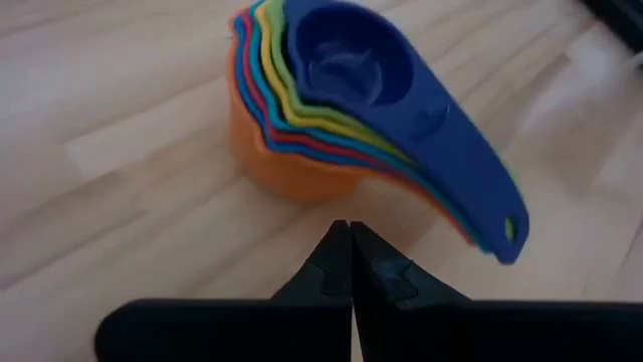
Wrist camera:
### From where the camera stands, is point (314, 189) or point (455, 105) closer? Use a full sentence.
In this photo, of point (314, 189) and point (455, 105), the one closer to the camera is point (455, 105).

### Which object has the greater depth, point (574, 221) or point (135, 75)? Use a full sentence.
Of point (574, 221) and point (135, 75), the camera is farther from point (574, 221).

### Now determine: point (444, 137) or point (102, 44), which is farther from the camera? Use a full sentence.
For point (444, 137) versus point (102, 44), the deeper object is point (102, 44).

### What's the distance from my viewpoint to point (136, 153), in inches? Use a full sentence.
The photo places point (136, 153) at a depth of 6.2 inches.

